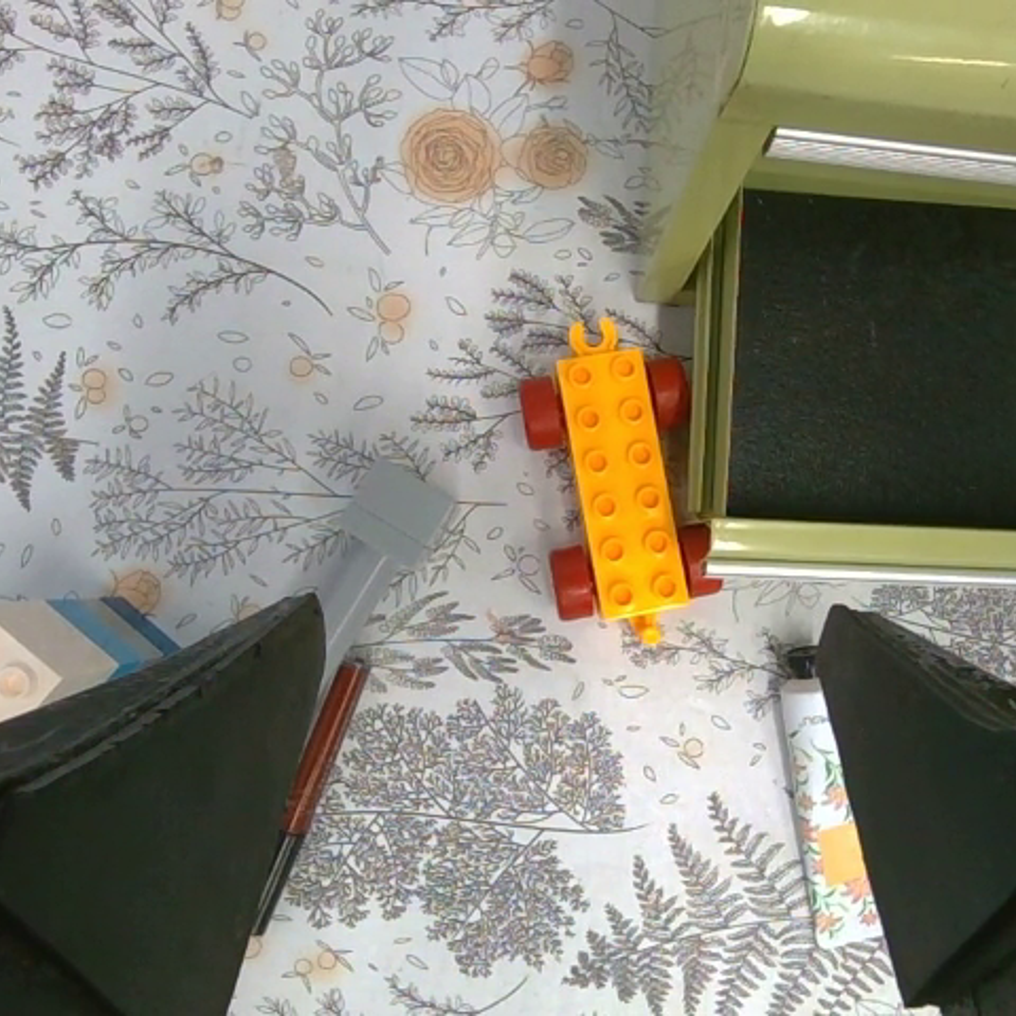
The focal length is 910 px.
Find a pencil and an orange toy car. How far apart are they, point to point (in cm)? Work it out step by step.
Pencil: at (348, 682), depth ~ 33.5 cm
Orange toy car: at (597, 411), depth ~ 32.6 cm
Difference across the image ~ 13.5 cm
Depth difference = 33.5 - 32.6 = 0.9 cm
Straight-line distance = sqrt(difference across the image**2 + depth difference**2) = sqrt(13.5**2 + 0.9**2) = 13.5 cm
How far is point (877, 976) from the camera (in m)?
0.35
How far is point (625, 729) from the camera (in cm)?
34.9
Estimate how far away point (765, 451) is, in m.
0.34
